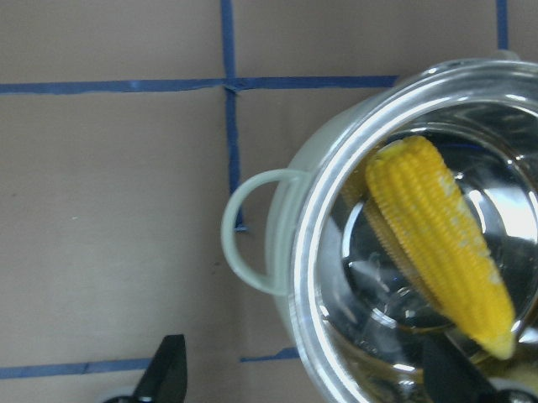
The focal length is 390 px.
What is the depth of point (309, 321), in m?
0.237
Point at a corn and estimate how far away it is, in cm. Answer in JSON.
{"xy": [414, 189], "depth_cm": 27.3}
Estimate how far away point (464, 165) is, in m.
0.328
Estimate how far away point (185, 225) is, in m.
0.344
